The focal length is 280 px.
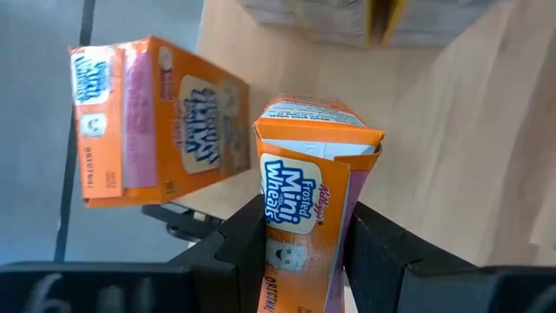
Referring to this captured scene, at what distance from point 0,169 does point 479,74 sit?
2490mm

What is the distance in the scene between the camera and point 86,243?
1644mm

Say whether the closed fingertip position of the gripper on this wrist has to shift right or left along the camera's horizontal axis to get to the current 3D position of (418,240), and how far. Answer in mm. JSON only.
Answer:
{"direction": "right", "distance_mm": 24}

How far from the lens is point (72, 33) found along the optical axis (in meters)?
1.535

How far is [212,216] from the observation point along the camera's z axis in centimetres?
25.5

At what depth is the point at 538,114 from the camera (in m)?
0.301

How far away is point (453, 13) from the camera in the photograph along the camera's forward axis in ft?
0.434

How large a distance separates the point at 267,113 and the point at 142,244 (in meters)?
1.687

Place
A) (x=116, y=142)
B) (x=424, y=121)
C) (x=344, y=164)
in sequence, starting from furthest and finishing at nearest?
1. (x=424, y=121)
2. (x=116, y=142)
3. (x=344, y=164)

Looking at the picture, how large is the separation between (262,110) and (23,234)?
230.0 centimetres

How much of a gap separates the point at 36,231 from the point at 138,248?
0.784 m

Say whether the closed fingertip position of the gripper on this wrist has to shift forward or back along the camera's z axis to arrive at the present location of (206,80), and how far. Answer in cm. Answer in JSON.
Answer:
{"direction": "forward", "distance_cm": 4.8}

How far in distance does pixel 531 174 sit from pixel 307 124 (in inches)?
13.94

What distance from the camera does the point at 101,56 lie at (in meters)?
0.118

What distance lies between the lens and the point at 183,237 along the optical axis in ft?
1.274

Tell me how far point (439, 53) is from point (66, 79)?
1.950 metres

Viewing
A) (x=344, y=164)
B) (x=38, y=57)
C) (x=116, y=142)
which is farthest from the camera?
(x=38, y=57)

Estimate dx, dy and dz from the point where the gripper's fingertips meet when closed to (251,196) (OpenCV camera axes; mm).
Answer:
(-34, 12, 129)

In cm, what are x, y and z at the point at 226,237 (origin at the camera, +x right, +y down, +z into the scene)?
(-1.3, 1.9, 6.9)

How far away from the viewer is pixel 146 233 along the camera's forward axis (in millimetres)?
1517

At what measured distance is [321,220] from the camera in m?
0.083

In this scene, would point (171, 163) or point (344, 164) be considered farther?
point (171, 163)

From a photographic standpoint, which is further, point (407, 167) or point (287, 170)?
point (407, 167)

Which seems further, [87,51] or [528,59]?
[528,59]

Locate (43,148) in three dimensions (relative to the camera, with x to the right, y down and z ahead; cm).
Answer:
(-142.0, -6.4, 167.2)

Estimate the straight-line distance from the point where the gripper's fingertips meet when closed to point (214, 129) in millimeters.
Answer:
84

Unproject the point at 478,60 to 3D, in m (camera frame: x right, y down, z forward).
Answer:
(0.222, -0.110, 0.312)
